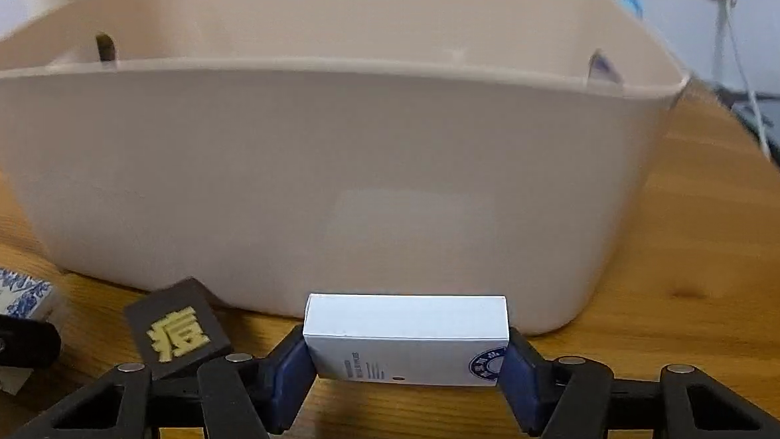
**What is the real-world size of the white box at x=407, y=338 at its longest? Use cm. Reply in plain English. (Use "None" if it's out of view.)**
Roughly 5.0 centimetres at its longest.

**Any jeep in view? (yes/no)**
No.

